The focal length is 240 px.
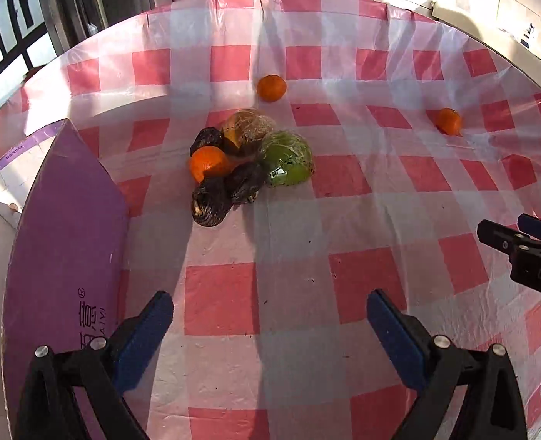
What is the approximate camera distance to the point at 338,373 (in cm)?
13.4

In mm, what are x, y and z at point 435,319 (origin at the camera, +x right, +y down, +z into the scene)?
(134, 80, 146)

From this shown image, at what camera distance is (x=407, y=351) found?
64mm

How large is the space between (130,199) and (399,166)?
0.299 m

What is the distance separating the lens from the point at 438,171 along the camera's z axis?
0.231 meters

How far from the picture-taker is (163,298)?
0.310 feet

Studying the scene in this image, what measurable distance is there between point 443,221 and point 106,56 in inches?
18.14

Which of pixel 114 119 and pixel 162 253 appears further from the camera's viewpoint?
pixel 114 119

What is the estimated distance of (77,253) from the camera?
11.9cm

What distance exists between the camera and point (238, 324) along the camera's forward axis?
0.512 ft

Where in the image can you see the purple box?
(64, 250)

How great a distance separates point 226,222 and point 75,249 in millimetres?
125

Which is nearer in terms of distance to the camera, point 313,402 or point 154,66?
point 313,402

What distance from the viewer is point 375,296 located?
95mm

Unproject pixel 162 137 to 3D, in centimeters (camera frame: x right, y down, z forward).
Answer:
(-14.2, -10.9, 27.7)

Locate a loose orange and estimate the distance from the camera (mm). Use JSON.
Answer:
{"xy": [271, 87], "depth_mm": 285}

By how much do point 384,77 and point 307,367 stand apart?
404mm

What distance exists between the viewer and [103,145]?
27.3 cm

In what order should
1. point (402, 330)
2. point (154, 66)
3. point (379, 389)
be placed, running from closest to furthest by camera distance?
1. point (402, 330)
2. point (379, 389)
3. point (154, 66)
